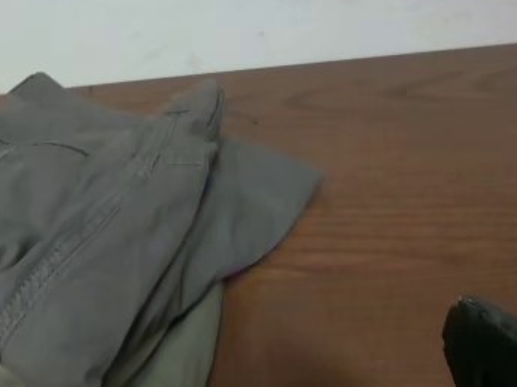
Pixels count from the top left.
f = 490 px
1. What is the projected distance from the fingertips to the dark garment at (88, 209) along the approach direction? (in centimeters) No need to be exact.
About 16cm.
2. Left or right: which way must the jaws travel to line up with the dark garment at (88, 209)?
Left.
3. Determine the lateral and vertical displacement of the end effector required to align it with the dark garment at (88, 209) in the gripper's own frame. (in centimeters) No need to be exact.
7cm to the left, 7cm down.
